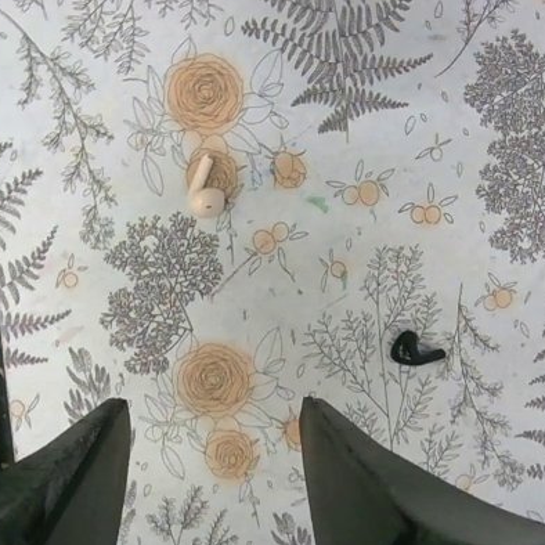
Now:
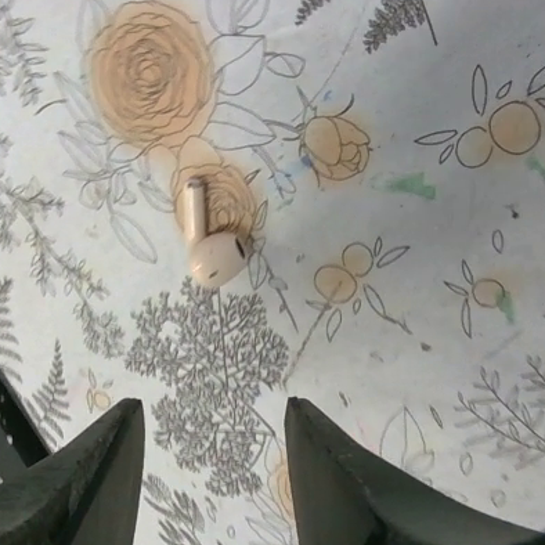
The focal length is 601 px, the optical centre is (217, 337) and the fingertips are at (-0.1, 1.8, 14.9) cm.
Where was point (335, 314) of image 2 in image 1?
[258, 260]
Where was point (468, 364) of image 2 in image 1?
[318, 307]
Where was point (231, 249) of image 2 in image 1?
[221, 200]
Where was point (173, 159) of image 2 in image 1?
[199, 141]
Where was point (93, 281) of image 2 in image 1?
[109, 193]
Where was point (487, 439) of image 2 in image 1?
[316, 355]
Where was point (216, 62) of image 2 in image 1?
[244, 104]
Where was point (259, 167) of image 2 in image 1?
[247, 164]
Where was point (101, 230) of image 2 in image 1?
[132, 163]
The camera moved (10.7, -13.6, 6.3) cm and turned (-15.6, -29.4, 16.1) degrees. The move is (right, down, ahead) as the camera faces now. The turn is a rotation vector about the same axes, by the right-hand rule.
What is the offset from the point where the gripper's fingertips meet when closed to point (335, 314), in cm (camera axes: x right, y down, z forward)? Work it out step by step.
Same point in image 1: (258, 260)
Lens distortion: small
Without the rotation = (258, 260) rotated by (15.6, 29.4, -16.1) degrees = (569, -15)
Disparity in y = -15 − 314 = -329 px
Pixels from centre = -15 − 337 = -352 px
Depth = (focal length × move down − pixels from centre × move ahead) / disparity = (601 × (-13.6) − (-352) × 6.3) / (-329) = (-8173.6 − (-2217.6)) / (-329) = -5956 / (-329) = 18.1 cm
Right of the camera = (x − centre x) × depth / focal length = (335 − 217) × 18.1 / 601 = 3.6 cm
Down from the camera = (y − centre y) × depth / focal length = (314 − 337) × 18.1 / 601 = -0.7 cm
Offset = (right, down, depth) − fingertips = (3.6, -0.7, 18.1) − (-0.1, 1.8, 14.9) = (3.7, -2.5, 3.2) cm
Between the fingers? no
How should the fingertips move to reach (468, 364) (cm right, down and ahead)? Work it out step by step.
Same point in image 1: (318, 307)
Lens distortion: small
Without the rotation = (318, 307) rotated by (15.6, 29.4, -16.1) degrees = (675, 11)
Disparity in y = 11 − 364 = -353 px
Pixels from centre = 11 − 337 = -326 px
Depth = (focal length × move down − pixels from centre × move ahead) / disparity = (601 × (-13.6) − (-326) × 6.3) / (-353) = (-8173.6 − (-2053.8)) / (-353) = -6119.8 / (-353) = 17.3 cm
Right of the camera = (x − centre x) × depth / focal length = (468 − 217) × 17.3 / 601 = 7.2 cm
Down from the camera = (y − centre y) × depth / focal length = (364 − 337) × 17.3 / 601 = 0.8 cm
Offset = (right, down, depth) − fingertips = (7.2, 0.8, 17.3) − (-0.1, 1.8, 14.9) = (7.3, -1.0, 2.4) cm
Between the fingers? no
